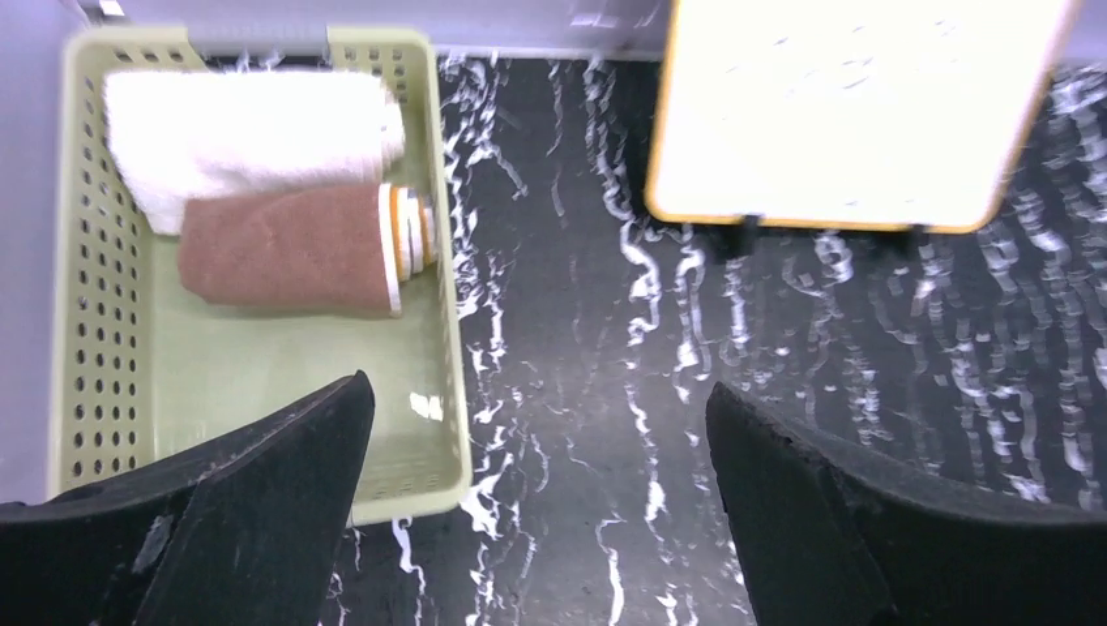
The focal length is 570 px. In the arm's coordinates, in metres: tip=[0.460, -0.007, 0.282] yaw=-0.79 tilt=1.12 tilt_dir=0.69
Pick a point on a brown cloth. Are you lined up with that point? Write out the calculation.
Brown cloth: at (286, 251)
Going straight down, the gripper lands at: (472, 429)
Gap right in the picture ≈ -0.116 m
Gap up in the picture ≈ 0.097 m
Picture right, in the arm's axes = (cos(yaw), sin(yaw)) = (cos(-0.79), sin(-0.79)) = (0.704, -0.710)
Picture up, in the arm's axes = (-sin(yaw), cos(yaw)) = (0.710, 0.704)
Move = gap right · picture right + gap up · picture up = -0.116 · (0.704, -0.710) + 0.097 · (0.710, 0.704) = (-0.013, 0.151) m
New position = tip + move = (0.460, -0.007) + (-0.013, 0.151) = (0.447, 0.144) m
Length of the move = √((-0.013)² + 0.151²) = 0.152 m
Lined up (within 0.02 m)? 0.152 ≥ 0.02, so no
